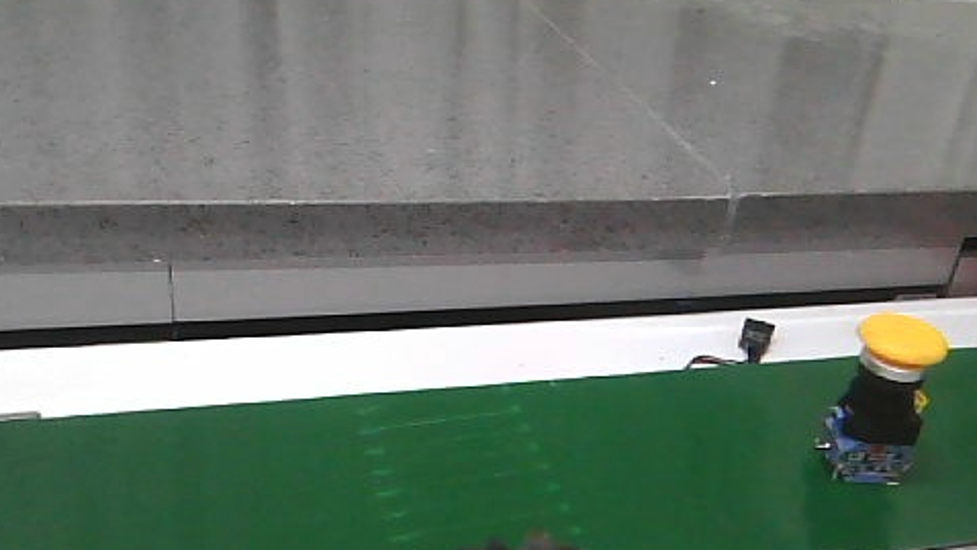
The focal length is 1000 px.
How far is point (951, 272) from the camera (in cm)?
79.2
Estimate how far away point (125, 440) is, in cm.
44.9
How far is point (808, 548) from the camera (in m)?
0.438
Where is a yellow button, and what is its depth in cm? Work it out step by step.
Location: (904, 342)
Edge pixels: (863, 340), (945, 340)
Span in the image = 945 - 863 = 82 px
True span ≈ 3.9 cm
Depth = focal length · true span / span in the image = 1000 · 3.9 / 82 = 47.6 cm
